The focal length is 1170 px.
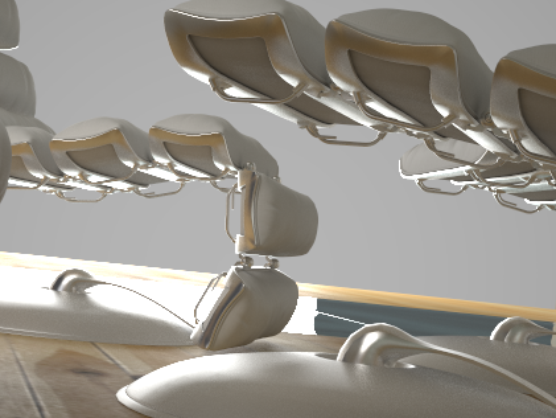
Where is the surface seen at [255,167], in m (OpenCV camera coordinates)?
(-0.04, -0.07, 1.97)

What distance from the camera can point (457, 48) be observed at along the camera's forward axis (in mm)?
1044

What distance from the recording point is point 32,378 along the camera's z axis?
1.35 metres

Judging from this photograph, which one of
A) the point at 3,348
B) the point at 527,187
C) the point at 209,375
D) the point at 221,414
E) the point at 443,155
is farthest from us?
the point at 527,187

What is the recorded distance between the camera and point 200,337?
1.84 metres

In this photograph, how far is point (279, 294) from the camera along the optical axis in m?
2.09

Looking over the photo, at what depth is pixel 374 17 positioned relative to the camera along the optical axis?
3.51 ft

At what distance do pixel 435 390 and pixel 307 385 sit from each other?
134 mm

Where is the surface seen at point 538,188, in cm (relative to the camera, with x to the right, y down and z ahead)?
(46, -4, 210)

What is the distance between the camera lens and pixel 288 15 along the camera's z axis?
3.63 feet

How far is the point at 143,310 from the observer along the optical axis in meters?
2.08

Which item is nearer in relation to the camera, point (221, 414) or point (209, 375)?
point (221, 414)

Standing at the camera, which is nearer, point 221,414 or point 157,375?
point 221,414

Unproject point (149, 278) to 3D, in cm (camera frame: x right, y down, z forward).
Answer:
(-60, 32, 541)

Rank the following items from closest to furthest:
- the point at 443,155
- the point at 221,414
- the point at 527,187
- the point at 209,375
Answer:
the point at 221,414, the point at 209,375, the point at 443,155, the point at 527,187

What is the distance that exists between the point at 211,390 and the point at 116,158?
0.83m

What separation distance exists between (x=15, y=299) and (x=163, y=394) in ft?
2.82

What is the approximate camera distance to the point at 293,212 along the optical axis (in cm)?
194

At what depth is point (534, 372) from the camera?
1.89m

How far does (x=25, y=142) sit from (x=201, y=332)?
420 mm

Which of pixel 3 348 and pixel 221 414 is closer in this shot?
pixel 221 414

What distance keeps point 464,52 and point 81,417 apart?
0.49 metres

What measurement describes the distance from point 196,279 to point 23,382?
4.72 meters
